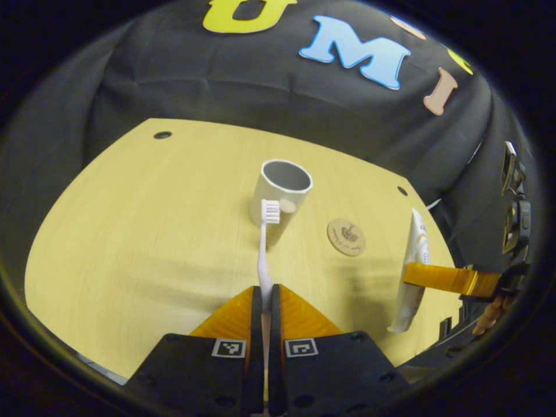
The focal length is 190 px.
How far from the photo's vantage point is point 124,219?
0.777ft

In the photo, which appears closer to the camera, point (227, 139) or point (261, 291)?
point (261, 291)

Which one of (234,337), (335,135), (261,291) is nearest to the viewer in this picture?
(234,337)

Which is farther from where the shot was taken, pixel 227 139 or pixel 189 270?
pixel 227 139

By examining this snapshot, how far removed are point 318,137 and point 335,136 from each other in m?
0.068

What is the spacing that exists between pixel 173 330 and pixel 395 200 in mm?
708

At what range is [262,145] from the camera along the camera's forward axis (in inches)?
21.70

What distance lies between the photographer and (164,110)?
1.843 ft

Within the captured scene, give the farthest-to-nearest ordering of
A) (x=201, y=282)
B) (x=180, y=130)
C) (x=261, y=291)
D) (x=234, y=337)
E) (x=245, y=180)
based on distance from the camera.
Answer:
1. (x=180, y=130)
2. (x=245, y=180)
3. (x=201, y=282)
4. (x=261, y=291)
5. (x=234, y=337)

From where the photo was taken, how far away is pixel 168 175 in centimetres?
33.9

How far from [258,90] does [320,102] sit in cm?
22.6

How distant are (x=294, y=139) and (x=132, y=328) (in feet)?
2.464

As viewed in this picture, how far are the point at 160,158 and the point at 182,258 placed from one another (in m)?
0.306

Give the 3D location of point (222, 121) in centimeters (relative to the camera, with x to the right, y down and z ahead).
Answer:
(-21.0, -38.8, 63.0)

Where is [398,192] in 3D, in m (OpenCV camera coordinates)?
(0.476, -0.075, 0.620)

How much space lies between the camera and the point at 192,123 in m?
0.569

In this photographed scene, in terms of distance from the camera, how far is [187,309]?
18.2 cm

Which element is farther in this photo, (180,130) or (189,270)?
(180,130)

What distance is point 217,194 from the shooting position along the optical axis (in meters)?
0.342

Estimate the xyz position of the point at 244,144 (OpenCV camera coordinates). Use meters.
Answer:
(-0.097, -0.220, 0.523)

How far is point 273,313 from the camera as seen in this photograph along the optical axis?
0.099 m

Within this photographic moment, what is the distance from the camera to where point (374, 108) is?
1.751 ft

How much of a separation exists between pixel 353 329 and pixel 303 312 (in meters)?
0.217
